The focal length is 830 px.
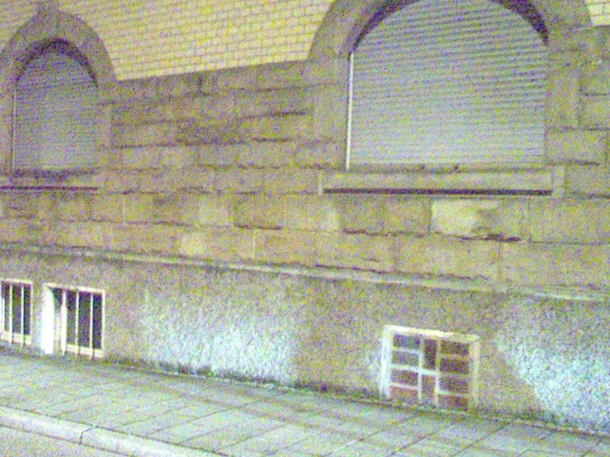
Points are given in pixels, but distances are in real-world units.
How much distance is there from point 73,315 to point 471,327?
4841 mm

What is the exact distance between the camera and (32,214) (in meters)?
9.21

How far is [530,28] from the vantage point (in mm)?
6487

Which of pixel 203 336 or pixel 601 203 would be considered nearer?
pixel 601 203

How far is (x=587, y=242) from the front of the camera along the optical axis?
6.06 metres

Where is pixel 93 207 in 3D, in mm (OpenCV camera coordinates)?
(-2247, -219, 8650)

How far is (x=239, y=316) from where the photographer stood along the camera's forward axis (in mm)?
7560

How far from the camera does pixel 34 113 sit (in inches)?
377

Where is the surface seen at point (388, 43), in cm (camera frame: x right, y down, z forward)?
(67, -150, 711)

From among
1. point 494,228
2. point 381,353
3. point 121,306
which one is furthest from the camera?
point 121,306

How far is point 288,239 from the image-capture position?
736cm

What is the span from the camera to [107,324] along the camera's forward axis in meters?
8.48

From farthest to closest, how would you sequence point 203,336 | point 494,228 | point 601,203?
point 203,336 → point 494,228 → point 601,203

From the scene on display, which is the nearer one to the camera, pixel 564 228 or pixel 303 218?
pixel 564 228

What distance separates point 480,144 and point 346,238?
1.27 m

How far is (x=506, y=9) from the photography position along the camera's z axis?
6590mm

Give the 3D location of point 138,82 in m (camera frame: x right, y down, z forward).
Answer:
(-1.69, -1.44, 8.32)

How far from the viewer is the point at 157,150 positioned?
8.20m

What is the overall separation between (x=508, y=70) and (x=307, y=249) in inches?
83.4

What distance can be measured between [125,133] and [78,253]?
1387 mm

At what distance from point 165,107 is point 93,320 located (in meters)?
2.40

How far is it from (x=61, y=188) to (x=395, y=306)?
4174 mm

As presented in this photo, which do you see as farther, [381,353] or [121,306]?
[121,306]
